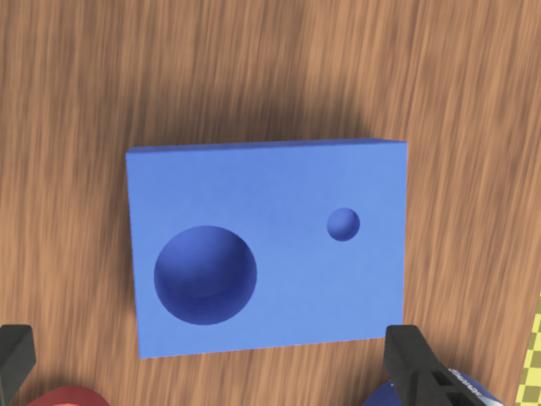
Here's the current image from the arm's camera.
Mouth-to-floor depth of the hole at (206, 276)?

About 3.3 centimeters.

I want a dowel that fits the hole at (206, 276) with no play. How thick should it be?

About 4.2 centimeters.

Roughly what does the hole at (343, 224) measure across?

About 1.4 centimeters.

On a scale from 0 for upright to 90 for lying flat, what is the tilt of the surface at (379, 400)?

About 0°.

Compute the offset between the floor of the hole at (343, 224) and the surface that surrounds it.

About 0.6 centimeters.

